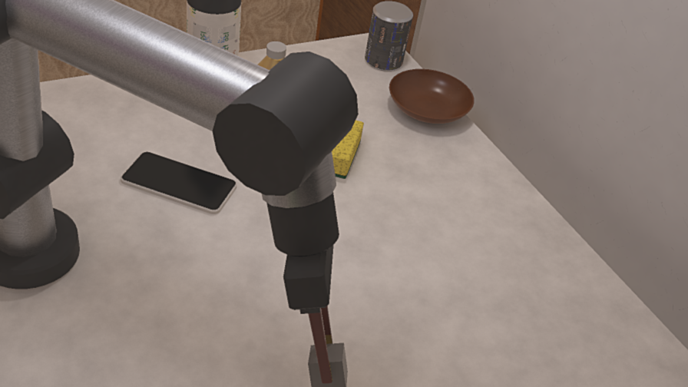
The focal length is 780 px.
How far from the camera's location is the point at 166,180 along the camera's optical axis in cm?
116.3

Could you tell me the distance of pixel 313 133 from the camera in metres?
0.677

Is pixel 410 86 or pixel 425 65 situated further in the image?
pixel 425 65

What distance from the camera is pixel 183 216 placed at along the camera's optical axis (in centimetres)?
112.4

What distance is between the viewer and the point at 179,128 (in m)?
1.269

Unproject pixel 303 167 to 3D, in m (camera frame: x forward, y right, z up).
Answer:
(0.673, -0.035, 0.023)

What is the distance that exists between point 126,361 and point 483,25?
2.936 ft

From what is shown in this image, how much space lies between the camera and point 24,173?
888 mm

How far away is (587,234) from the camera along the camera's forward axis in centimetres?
132.5

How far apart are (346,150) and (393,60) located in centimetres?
31.2

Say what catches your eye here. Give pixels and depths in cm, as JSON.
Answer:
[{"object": "can", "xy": [388, 35], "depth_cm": 142.2}, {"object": "cube", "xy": [335, 366], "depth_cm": 84.2}, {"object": "phone", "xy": [179, 182], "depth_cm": 116.3}, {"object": "bowl", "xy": [431, 95], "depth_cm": 142.9}]

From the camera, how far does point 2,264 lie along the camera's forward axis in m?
0.971

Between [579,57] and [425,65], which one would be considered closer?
[579,57]

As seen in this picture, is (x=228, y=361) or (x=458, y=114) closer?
(x=228, y=361)

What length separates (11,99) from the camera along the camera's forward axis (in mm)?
822

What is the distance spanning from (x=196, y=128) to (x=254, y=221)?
23.1 centimetres

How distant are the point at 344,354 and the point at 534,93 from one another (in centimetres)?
69.7

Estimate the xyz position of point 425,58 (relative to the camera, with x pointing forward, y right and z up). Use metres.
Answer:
(1.653, 0.172, 0.284)
